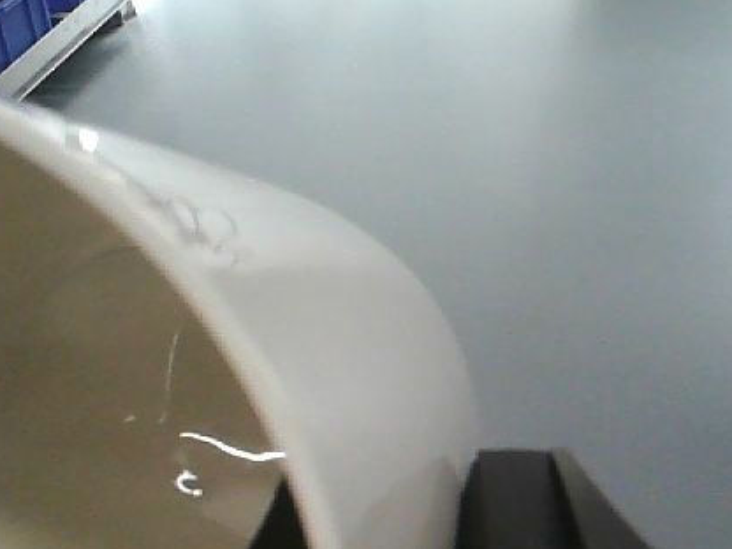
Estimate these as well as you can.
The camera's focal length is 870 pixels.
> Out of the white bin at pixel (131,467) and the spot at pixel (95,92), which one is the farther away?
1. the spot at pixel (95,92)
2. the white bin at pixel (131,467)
1. the spot at pixel (95,92)
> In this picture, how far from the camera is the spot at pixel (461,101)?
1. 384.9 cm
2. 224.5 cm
2. 224.5 cm
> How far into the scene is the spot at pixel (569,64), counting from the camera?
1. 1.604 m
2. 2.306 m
2. 2.306 m
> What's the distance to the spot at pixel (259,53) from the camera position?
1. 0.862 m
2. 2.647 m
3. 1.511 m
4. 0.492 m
2. 2.647 m
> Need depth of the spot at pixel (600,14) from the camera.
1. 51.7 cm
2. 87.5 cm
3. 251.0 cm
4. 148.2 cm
3. 251.0 cm
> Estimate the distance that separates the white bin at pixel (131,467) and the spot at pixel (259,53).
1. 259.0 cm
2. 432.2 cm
1. 259.0 cm
